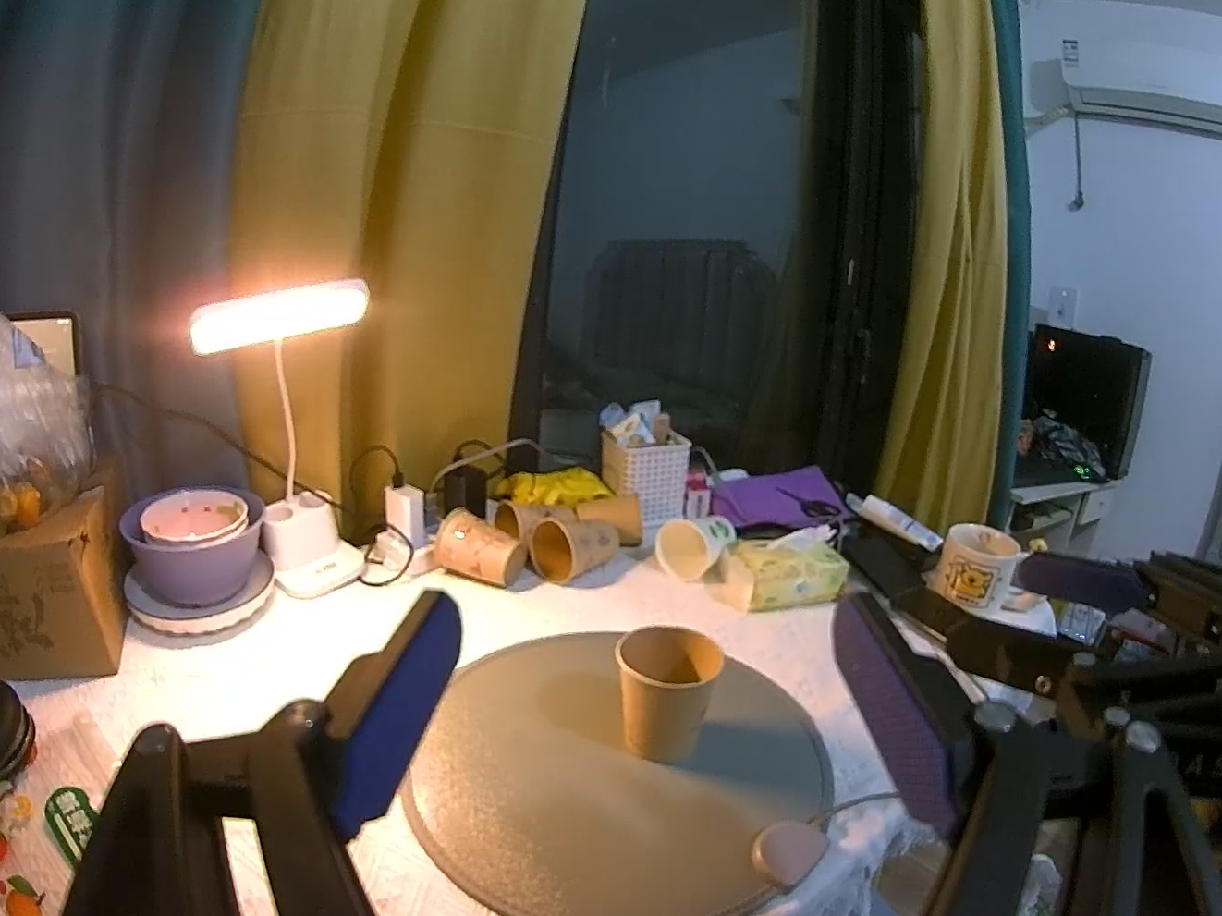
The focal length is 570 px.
Placing a thin print of this photo face up on a lightbox and looking down, which side would the desk lamp at (314, 562) appear on: left or right?
A) right
B) left
=> B
To push the white cup at (690, 545) toward the desk lamp at (314, 562), should I put my hand on the right or left side of the white cup at (690, 545), as seen from the camera?
A) left
B) right
=> B
First claim: the brown paper cup at (669, 665) is not nearer the camera than the white cup at (690, 545). Second claim: the white cup at (690, 545) is not nearer the camera than the brown paper cup at (669, 665). Which is accurate, the first claim or the second claim?
A) the second claim
B) the first claim
=> A
